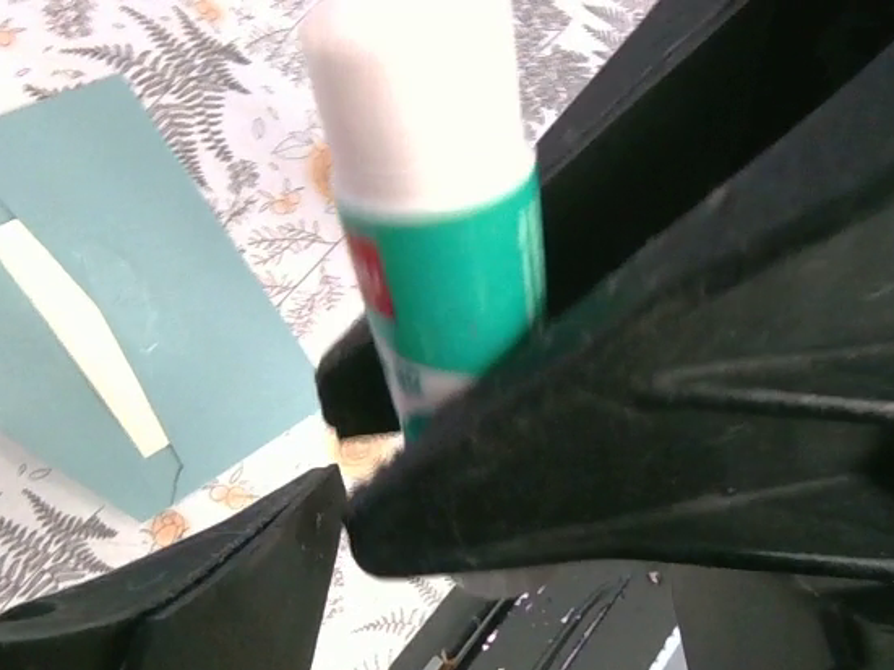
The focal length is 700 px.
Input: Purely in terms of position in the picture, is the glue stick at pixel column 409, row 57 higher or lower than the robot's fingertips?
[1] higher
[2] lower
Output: 1
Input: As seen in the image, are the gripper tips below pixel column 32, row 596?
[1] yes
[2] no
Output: 2
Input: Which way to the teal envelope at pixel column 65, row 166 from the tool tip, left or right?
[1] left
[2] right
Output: 1
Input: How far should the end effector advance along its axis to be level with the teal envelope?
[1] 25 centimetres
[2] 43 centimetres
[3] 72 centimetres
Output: 1
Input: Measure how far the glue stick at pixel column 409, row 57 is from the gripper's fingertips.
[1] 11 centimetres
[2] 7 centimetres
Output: 1
